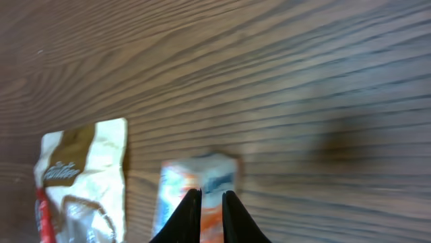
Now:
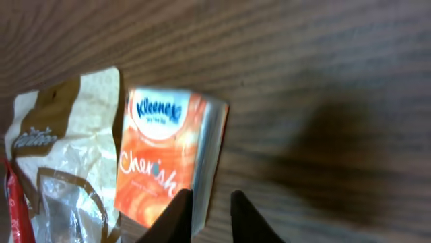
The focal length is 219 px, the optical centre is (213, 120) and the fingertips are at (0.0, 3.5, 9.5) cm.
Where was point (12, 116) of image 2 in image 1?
[40, 151]
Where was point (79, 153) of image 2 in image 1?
[95, 184]
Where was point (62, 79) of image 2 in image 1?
[81, 123]
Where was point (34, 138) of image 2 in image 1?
[60, 170]
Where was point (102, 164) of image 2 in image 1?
[112, 192]
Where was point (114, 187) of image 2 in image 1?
[122, 209]
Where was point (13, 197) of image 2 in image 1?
[44, 218]
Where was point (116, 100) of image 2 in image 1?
[124, 143]
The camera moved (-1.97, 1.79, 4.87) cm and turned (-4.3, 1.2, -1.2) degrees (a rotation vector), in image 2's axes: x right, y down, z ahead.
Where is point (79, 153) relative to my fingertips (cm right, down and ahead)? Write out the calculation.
In image 1: (95, 184)
Lens distortion: small
Without the rotation = (95, 184) rotated by (4.3, -1.2, 1.2) degrees = (90, 165)
Parallax in y = 165 - 153 = 12 px
Pixels from centre = 165 - 120 = 45 px
Depth = (focal length * move down - pixels from centre * move ahead) / parallax = (219 * 1.79 - 45 * 4.87) / 12 = (392.01 - 219.15) / 12 = 172.86 / 12 = 14.4 cm
Right of the camera = (x - centre x) * depth / focal length = (79 - 213) * 14.4 / 219 = -8.8 cm
Down from the camera = (y - centre y) * depth / focal length = (153 - 120) * 14.4 / 219 = 2.2 cm
From the fingertips = (right, down, depth) - fingertips = (-8.8, 2.2, 14.4) - (0.0, 3.5, 9.5) = (-8.8, -1.3, 4.9) cm
Would the fingertips close on that exact spot? no
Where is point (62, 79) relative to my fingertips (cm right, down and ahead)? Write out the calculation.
In image 1: (81, 123)
Lens distortion: small
Without the rotation = (81, 123) rotated by (4.3, -1.2, 1.2) degrees = (74, 104)
Parallax in y = 104 - 79 = 25 px
Pixels from centre = 104 - 120 = -16 px
Depth = (focal length * move down - pixels from centre * move ahead) / parallax = (219 * 1.79 - (-16) * 4.87) / 25 = (392.01 - (-77.92)) / 25 = 469.93 / 25 = 18.8 cm
Right of the camera = (x - centre x) * depth / focal length = (62 - 213) * 18.8 / 219 = -13.0 cm
Down from the camera = (y - centre y) * depth / focal length = (79 - 120) * 18.8 / 219 = -3.5 cm
From the fingertips = (right, down, depth) - fingertips = (-13.0, -3.5, 18.8) - (0.0, 3.5, 9.5) = (-13.0, -7.0, 9.3) cm
Would the fingertips close on that exact spot? no
